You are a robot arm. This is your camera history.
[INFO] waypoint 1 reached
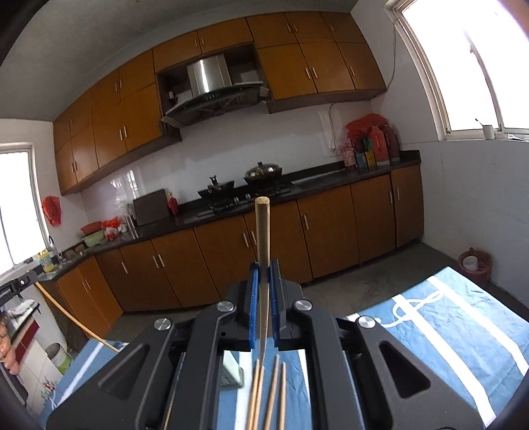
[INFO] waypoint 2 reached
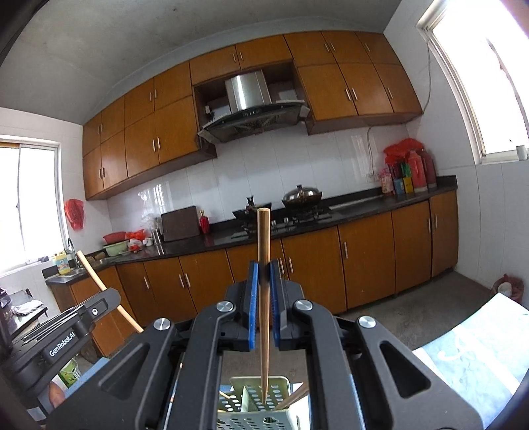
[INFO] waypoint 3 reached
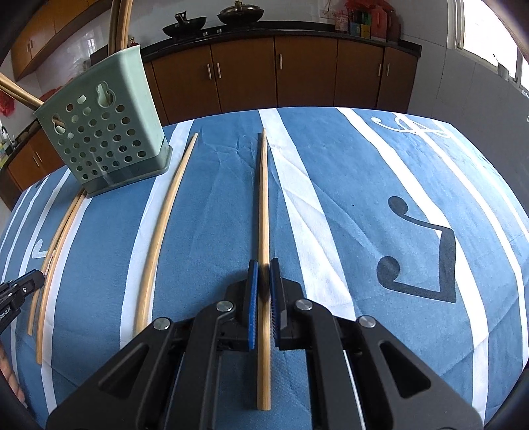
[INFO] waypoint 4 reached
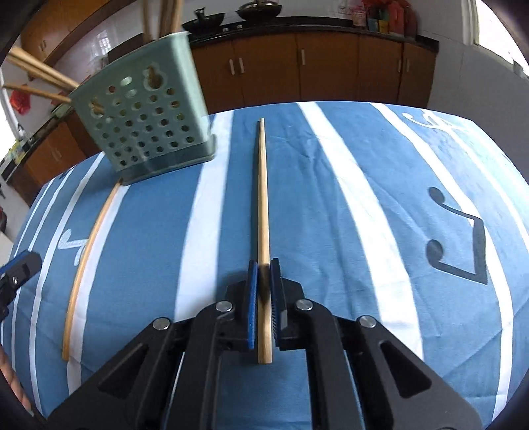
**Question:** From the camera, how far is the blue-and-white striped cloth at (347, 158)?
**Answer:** It's 0.19 m away.

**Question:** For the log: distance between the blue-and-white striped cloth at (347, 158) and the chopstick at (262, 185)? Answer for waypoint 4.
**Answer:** 0.09 m

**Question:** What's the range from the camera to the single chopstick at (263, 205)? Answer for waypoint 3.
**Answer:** I'd estimate 0.16 m.

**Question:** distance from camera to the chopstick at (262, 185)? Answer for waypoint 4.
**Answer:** It's 0.17 m away.

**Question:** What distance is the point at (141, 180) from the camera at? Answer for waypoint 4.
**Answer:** Around 0.21 m.

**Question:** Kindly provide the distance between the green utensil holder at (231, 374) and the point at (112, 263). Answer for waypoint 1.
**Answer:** It comes to 1.74 m.

